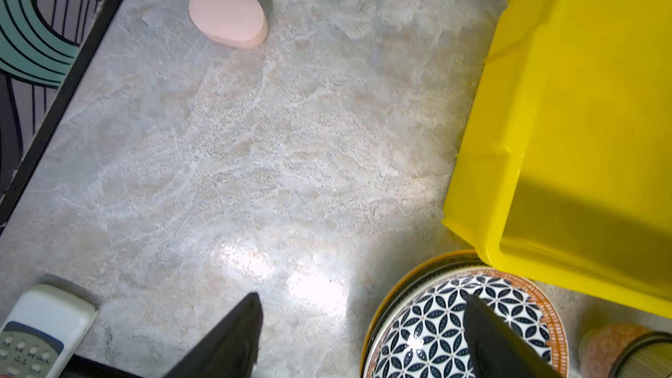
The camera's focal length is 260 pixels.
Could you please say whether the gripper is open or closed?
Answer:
The gripper is open, with a wide gap between its two dark fingers.
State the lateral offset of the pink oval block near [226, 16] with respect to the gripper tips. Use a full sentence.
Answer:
The lateral move that lines the hand up with the pink oval block near [226, 16] is 4.3 inches left.
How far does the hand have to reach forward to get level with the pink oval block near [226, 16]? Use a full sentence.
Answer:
Along where the gripper points, the separation between its tips and the pink oval block near [226, 16] is 7.1 inches.
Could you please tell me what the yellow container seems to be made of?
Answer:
Smooth, glossy plastic
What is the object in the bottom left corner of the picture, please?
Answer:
A white remote control
